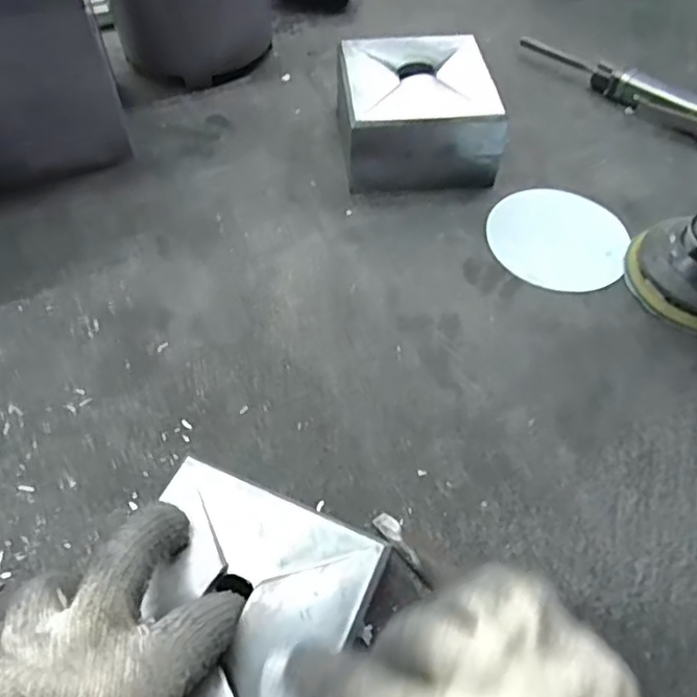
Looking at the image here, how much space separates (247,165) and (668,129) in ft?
1.352

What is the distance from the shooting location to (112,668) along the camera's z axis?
0.233 m

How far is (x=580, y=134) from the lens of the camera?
58.7cm

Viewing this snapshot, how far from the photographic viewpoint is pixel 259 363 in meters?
0.425

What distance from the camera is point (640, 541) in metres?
0.356

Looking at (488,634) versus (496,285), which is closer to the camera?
(488,634)

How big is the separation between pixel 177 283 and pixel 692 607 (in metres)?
0.401

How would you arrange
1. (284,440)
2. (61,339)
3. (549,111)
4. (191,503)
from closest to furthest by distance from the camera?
(191,503), (284,440), (61,339), (549,111)

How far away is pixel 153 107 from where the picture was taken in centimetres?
60.3

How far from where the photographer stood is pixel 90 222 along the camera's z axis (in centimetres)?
51.0

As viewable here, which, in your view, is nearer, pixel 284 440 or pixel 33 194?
pixel 284 440

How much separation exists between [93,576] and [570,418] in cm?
30.1

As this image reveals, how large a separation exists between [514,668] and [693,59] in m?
0.717

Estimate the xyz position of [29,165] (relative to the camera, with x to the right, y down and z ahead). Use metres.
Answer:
(-0.277, -0.159, 0.522)

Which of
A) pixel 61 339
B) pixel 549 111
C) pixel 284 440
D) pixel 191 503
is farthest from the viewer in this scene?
pixel 549 111

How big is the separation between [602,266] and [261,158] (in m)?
0.314

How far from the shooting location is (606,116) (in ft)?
1.996

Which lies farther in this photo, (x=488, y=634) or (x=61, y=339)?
(x=61, y=339)

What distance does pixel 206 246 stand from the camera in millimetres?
491

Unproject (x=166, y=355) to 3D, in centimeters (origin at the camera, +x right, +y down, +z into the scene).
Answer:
(-13.0, 0.5, 42.9)

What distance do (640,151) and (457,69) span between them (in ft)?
0.655

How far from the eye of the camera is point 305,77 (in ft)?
2.103

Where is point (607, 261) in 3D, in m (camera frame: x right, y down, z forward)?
(0.211, -0.071, 0.488)
